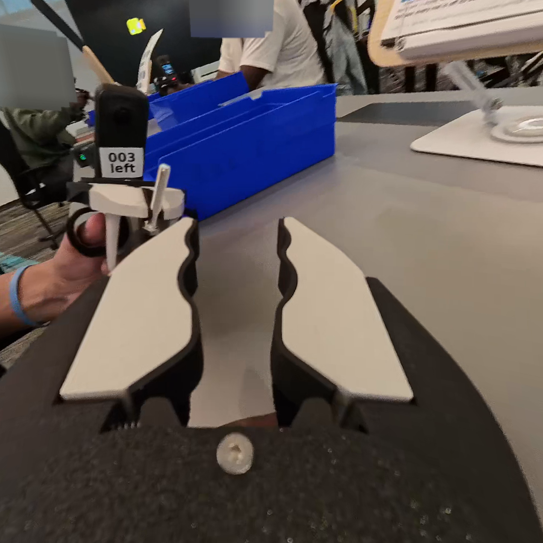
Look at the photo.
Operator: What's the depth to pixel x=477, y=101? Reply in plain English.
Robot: The camera sees pixel x=477, y=101 at a depth of 412 millimeters.
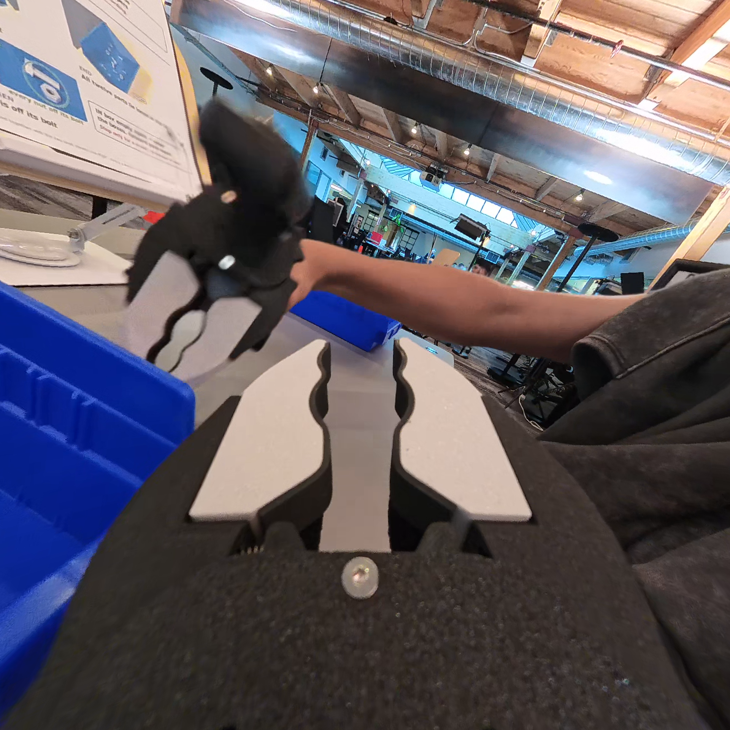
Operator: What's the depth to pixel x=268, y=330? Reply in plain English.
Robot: The camera sees pixel x=268, y=330 at a depth of 211 millimeters.
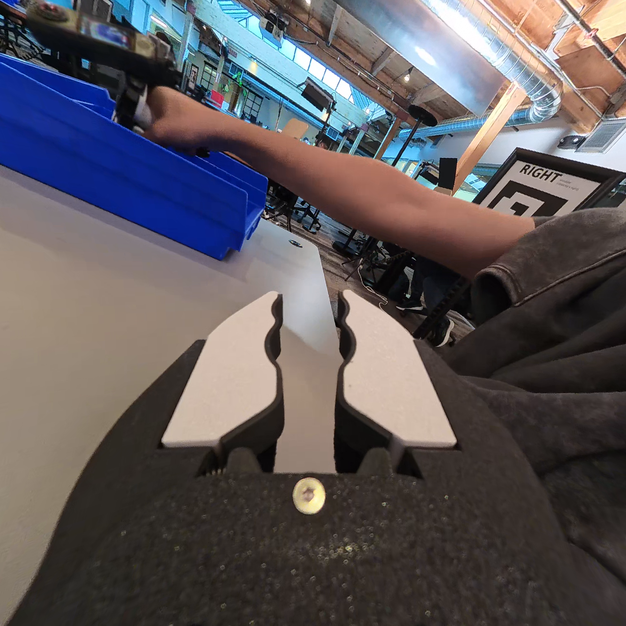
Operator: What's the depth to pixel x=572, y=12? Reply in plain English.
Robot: The camera sees pixel x=572, y=12 at a depth of 2284 millimeters.
